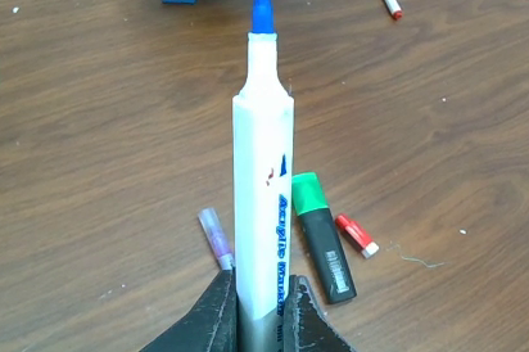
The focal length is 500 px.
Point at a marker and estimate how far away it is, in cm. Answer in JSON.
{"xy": [262, 107], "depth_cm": 9.7}
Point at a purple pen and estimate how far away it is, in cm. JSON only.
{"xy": [208, 217], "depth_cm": 37.7}
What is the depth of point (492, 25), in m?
0.56
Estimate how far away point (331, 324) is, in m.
0.38
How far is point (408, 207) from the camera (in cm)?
43.7
